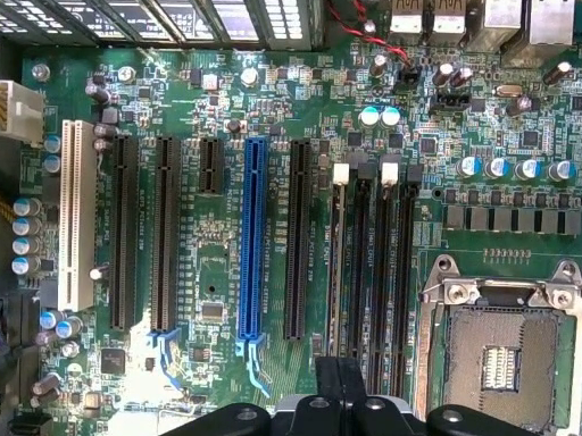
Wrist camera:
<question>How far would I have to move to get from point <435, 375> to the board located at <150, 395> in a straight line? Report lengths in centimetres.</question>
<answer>13.6 centimetres.</answer>
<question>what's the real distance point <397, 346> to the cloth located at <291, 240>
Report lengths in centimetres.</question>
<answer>I don't see any cloth in this image.</answer>
